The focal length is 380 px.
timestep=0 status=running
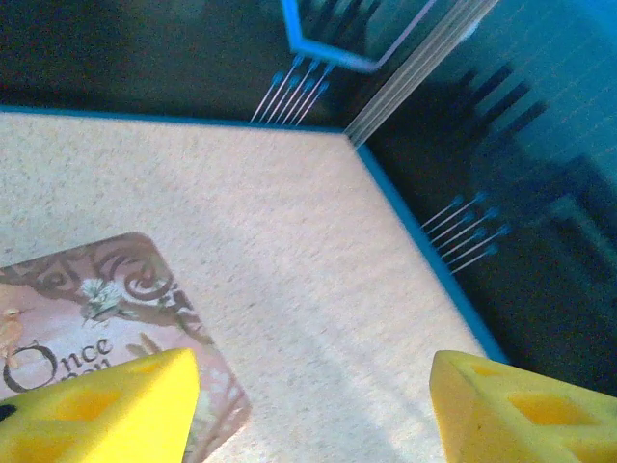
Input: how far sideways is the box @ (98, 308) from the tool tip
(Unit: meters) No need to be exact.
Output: About 0.15 meters left, I think.
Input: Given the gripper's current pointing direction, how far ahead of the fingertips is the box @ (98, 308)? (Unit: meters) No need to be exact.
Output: Around 0.14 meters to go.
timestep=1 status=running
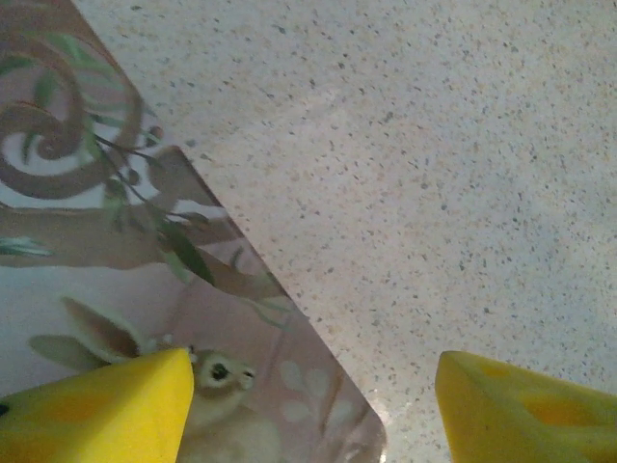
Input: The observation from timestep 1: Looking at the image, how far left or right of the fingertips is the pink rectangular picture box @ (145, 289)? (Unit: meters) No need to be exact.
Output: Just about 0.04 meters left.
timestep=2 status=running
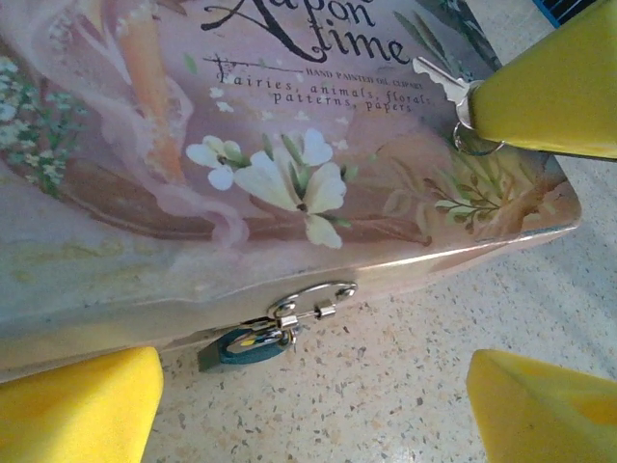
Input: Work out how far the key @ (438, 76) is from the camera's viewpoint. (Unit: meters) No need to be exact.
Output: Approximately 0.13 meters.
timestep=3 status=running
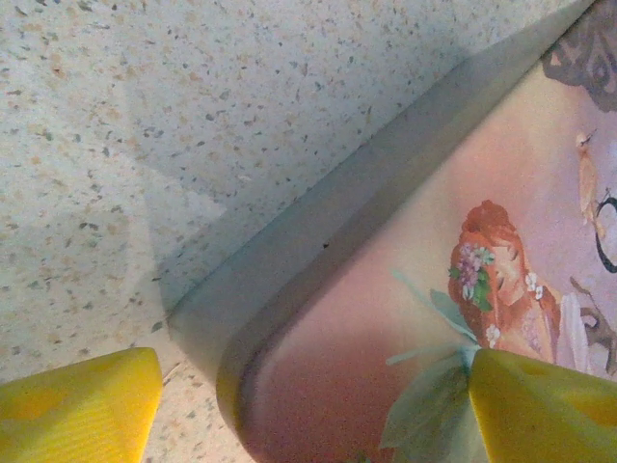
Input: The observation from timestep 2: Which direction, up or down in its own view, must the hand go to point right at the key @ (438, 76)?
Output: In the picture, up.
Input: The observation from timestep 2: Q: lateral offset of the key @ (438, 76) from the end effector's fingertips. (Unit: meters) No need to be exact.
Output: 0.04 meters right.
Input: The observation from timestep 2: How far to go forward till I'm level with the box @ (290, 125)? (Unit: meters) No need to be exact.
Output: Close to 0.03 meters.
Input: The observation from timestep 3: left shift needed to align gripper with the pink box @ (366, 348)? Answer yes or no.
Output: No
